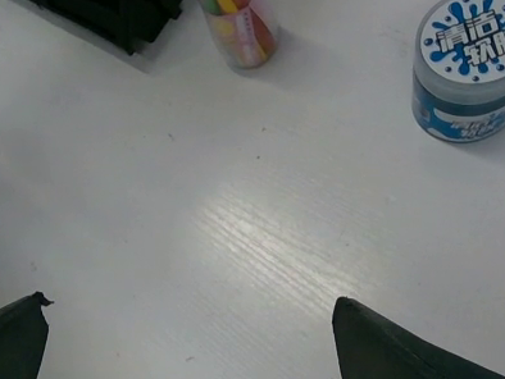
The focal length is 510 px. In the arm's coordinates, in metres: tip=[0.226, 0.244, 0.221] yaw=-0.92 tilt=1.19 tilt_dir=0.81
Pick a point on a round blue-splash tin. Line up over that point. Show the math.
Round blue-splash tin: pixel (480, 40)
Spot straight below the gripper: (312, 357)
Gap right in the image ≈ 0.112 m
Gap up in the image ≈ 0.161 m
Image right, in the arm's axes = (cos(yaw), sin(yaw)) = (cos(-0.92), sin(-0.92)) = (0.606, -0.796)
Image up, in the arm's axes = (-sin(yaw), cos(yaw)) = (0.796, 0.606)
Move = gap right · image right + gap up · image up = 0.112 · (0.606, -0.796) + 0.161 · (0.796, 0.606) = (0.196, 0.008) m
Target = tip + move = (0.226, 0.244) + (0.196, 0.008) = (0.422, 0.252) m
Distance to move = √(0.196² + 0.008²) = 0.196 m
Lined up to begin with (within 0.02 m)? 0.196 ≥ 0.02, so no
